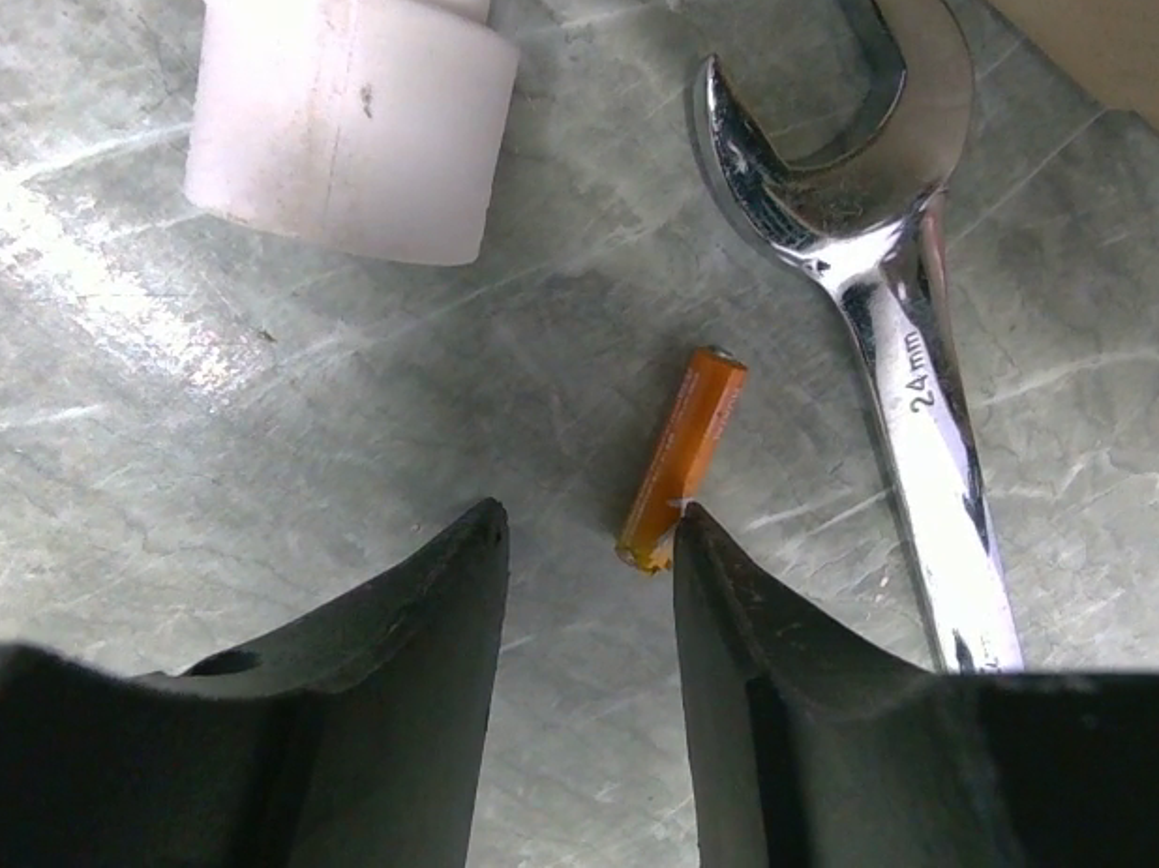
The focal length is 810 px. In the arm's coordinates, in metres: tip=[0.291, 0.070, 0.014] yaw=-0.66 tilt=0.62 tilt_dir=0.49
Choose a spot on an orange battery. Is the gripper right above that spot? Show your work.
Orange battery: at (713, 379)
Going straight down, the gripper lands at: (578, 502)
Gap right in the picture ≈ 0.023 m
Gap up in the picture ≈ 0.026 m
Picture right, in the arm's axes = (cos(yaw), sin(yaw)) = (cos(-0.66), sin(-0.66)) = (0.790, -0.613)
Picture up, in the arm's axes = (-sin(yaw), cos(yaw)) = (0.613, 0.790)
Move = gap right * picture right + gap up * picture up = 0.023 * (0.790, -0.613) + 0.026 * (0.613, 0.790) = (0.034, 0.006) m
New position = tip + move = (0.291, 0.070) + (0.034, 0.006) = (0.325, 0.076) m
Length of the move = sqrt(0.034^2 + 0.006^2) = 0.035 m
Lined up (within 0.02 m)? 0.035 >= 0.02, so no
